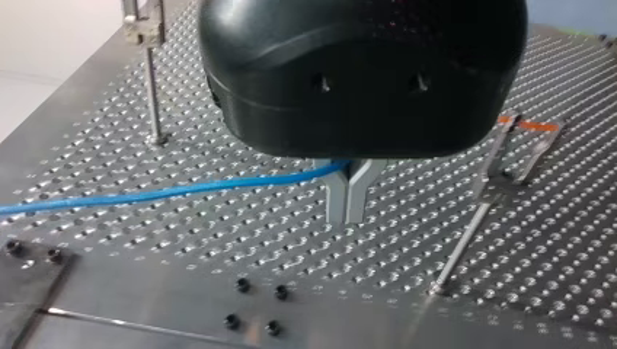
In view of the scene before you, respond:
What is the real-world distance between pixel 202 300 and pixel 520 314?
9.78 inches

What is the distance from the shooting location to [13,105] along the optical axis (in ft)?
5.044

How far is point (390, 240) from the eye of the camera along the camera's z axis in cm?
39.6

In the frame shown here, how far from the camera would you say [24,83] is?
1629 millimetres

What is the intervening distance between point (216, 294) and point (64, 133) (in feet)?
0.798

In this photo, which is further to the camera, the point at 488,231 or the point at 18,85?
the point at 18,85

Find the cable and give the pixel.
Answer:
[160, 192]

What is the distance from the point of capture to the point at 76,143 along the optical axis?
1.410ft

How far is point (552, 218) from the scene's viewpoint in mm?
444

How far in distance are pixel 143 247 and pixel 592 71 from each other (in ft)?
2.404

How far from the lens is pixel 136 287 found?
1.068 feet

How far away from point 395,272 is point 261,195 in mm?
139

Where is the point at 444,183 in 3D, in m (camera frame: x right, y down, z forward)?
(0.137, 0.000, 0.460)

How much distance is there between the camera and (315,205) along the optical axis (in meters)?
0.411

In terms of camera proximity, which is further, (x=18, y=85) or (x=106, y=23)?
(x=18, y=85)

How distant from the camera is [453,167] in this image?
0.481 meters

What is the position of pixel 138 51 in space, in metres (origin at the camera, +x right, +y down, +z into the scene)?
(-0.222, -0.170, 0.570)

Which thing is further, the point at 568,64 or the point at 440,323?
the point at 568,64
